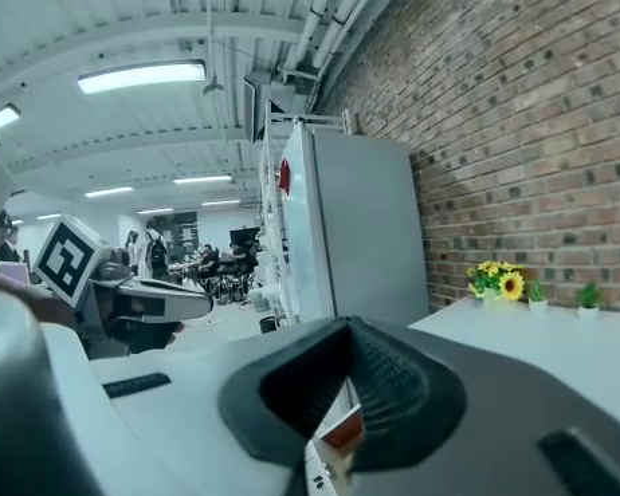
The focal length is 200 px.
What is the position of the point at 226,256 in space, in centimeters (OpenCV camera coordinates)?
(-211.1, 24.1, 509.8)

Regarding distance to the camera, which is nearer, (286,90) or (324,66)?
(324,66)

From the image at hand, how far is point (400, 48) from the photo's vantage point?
2.441 ft

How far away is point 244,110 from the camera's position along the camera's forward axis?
2055mm

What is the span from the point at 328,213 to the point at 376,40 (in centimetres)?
131.2

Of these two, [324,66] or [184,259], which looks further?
[184,259]

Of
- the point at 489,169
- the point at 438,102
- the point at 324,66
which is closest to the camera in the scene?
the point at 489,169

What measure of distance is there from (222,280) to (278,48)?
4139mm

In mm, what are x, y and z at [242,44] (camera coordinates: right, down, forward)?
(-726, -1828, 1341)

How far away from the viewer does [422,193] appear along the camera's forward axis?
0.879 m

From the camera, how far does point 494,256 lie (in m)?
0.574

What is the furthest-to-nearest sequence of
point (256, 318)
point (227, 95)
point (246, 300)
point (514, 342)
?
point (246, 300), point (256, 318), point (227, 95), point (514, 342)

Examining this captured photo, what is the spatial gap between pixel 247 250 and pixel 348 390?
15.922 feet

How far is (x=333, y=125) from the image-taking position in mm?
1340

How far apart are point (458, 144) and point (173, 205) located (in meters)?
5.473

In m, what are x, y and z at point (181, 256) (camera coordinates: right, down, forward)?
(-3.156, 0.267, 4.776)

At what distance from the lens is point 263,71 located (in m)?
1.731

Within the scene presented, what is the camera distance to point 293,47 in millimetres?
1265

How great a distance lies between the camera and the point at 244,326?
272.5 centimetres

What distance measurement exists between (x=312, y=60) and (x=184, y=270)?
4.945 m

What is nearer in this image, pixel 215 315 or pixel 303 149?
pixel 303 149

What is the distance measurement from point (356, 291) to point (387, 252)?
0.207m

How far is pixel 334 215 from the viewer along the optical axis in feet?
2.369
